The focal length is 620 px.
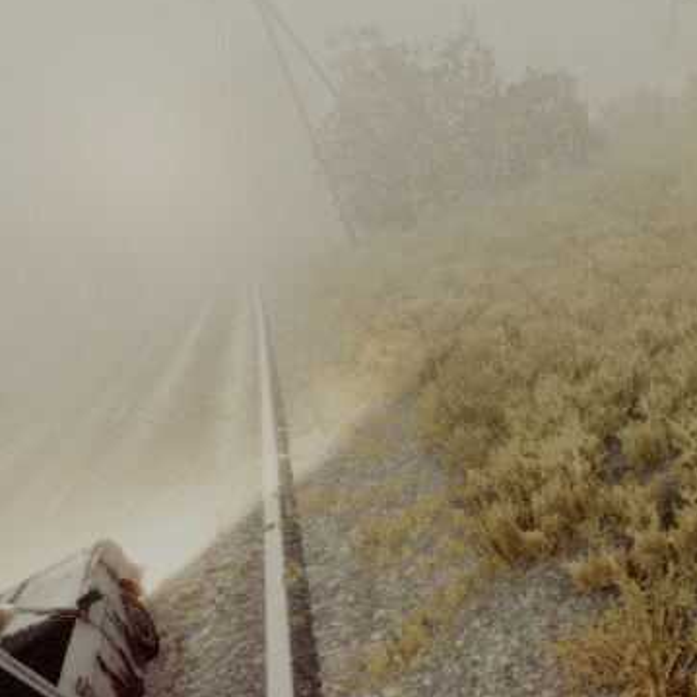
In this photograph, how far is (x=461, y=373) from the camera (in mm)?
6726

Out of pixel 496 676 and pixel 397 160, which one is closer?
pixel 496 676

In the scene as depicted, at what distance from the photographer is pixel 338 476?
704 cm

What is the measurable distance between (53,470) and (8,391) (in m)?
28.6

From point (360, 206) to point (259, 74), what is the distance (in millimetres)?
30381

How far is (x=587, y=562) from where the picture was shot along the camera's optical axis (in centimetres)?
391

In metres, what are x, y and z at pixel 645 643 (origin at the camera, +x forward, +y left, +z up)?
(2.80, -1.46, -1.45)

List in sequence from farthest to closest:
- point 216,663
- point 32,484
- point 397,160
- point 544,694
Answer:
point 397,160, point 32,484, point 216,663, point 544,694

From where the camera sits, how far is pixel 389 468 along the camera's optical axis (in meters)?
6.65

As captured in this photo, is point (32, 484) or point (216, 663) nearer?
point (216, 663)

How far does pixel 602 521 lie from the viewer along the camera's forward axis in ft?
13.8

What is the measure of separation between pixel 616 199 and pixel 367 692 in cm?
1188

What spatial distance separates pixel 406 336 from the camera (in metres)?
9.99

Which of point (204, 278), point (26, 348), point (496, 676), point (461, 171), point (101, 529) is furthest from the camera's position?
point (204, 278)

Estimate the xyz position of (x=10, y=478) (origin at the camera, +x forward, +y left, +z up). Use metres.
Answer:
(14.53, 7.23, -2.90)

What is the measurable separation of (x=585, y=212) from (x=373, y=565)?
10.6 metres

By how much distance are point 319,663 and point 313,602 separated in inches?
28.4

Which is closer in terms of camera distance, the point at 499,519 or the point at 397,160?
the point at 499,519

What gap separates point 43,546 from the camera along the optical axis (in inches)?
346

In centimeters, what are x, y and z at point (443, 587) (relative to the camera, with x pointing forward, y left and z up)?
(436, -70, -174)

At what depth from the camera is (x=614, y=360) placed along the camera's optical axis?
6.21m

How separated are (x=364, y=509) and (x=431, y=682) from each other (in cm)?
249
